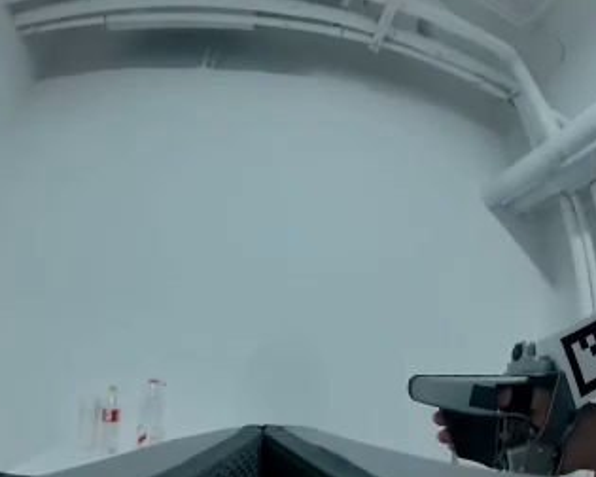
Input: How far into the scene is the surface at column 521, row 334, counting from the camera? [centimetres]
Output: Approximately 132.0 centimetres.
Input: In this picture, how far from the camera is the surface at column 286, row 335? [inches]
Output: Approximately 41.3 inches.
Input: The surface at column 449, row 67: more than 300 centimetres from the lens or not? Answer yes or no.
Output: No.
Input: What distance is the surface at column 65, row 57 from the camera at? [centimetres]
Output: Approximately 145.6 centimetres.
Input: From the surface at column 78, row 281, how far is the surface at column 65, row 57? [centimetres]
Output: Approximately 167.3 centimetres.
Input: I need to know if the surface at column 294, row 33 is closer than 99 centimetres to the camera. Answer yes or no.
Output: No.
